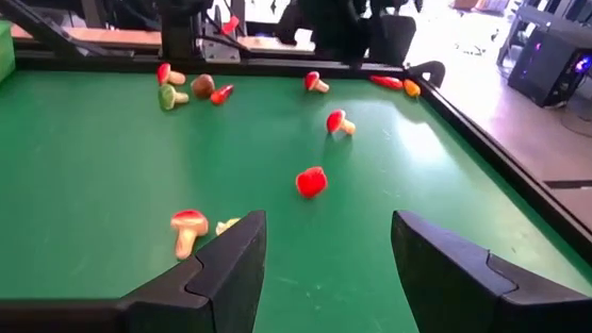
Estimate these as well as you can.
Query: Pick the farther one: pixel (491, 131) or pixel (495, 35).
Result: Pixel (495, 35), it's more distant.
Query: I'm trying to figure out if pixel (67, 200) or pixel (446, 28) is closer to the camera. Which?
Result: Going with pixel (67, 200).
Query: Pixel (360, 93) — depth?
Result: About 0.52 metres.
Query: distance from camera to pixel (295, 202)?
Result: Its depth is about 0.32 metres.
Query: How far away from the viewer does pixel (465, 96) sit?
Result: About 2.63 metres from the camera.
